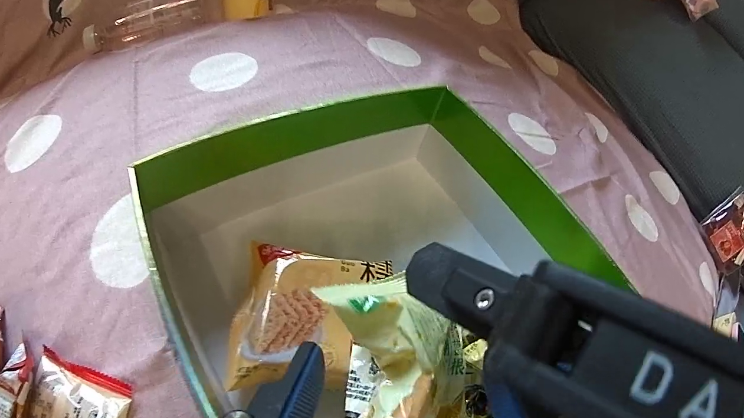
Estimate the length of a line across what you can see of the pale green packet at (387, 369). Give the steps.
Actual size ≈ 4.4 cm
Opposite edges: (348, 375), (462, 358)
Size in pixels = √((462 - 348)² + (375 - 358)²) = 115 px
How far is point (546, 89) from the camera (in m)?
0.481
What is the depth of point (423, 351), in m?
0.126
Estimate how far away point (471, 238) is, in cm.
25.6
